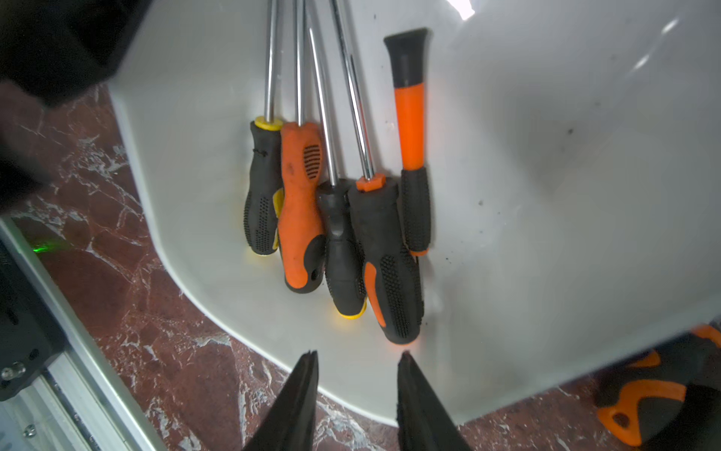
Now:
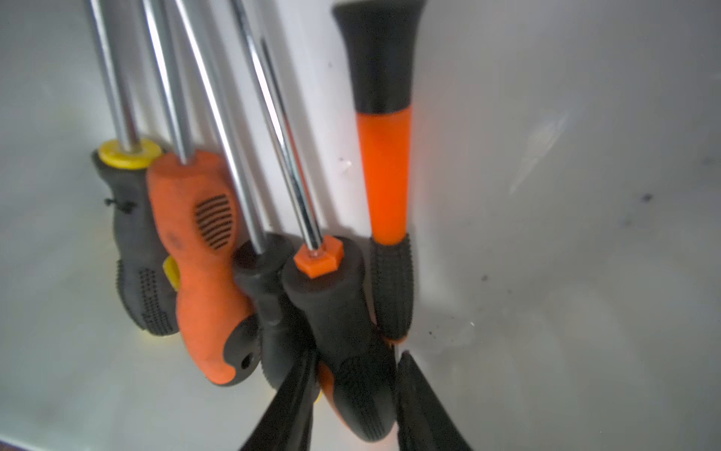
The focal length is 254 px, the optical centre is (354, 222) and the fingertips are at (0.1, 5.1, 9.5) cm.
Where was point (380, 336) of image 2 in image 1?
[408, 250]
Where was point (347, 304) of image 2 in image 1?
[387, 208]
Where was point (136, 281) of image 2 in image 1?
[257, 205]
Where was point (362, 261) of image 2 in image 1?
[397, 185]
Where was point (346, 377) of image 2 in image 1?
[384, 270]
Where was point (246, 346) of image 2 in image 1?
[316, 260]
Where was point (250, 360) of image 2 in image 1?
[316, 274]
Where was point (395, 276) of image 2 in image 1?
[417, 194]
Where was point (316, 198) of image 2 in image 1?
[371, 148]
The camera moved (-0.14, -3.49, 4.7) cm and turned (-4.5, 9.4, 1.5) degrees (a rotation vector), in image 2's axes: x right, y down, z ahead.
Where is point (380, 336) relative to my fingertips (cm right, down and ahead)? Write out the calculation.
In image 1: (408, 250)
Lens distortion: small
With the camera's turn undone = (408, 250) rotated by (4.5, -9.4, -1.5) degrees = (366, 229)
Shift in y = 229 - 336 = -107 px
Pixels from centre = 229 - 222 = 7 px
Depth = (focal length · move down - pixels from centre · move ahead) / shift = (254 · (-3.49) - 7 · 4.7) / (-107) = (-886.46 - 32.9) / (-107) = -919.36 / (-107) = 8.6 cm
Right of the camera ≈ 0.9 cm
Down from the camera ≈ 3.6 cm
Offset = (right, down, depth) - fingertips = (0.9, 3.6, 8.6) - (0.1, 5.1, 9.5) = (0.8, -1.5, -0.9) cm
Would closing now pinch that exact spot? maybe
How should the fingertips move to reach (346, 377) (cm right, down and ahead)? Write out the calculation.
In image 1: (384, 270)
Lens distortion: small
With the camera's turn undone = (384, 270) rotated by (4.5, -9.4, -1.5) degrees = (343, 249)
Shift in y = 249 - 377 = -128 px
Pixels from centre = 249 - 222 = 27 px
Depth = (focal length · move down - pixels from centre · move ahead) / shift = (254 · (-3.49) - 27 · 4.7) / (-128) = (-886.46 - 126.9) / (-128) = -1013.36 / (-128) = 7.9 cm
Right of the camera ≈ -0.2 cm
Down from the camera ≈ 4.5 cm
Offset = (right, down, depth) - fingertips = (-0.2, 4.5, 7.9) - (0.1, 5.1, 9.5) = (-0.3, -0.6, -1.6) cm
Would closing now pinch that exact spot? maybe
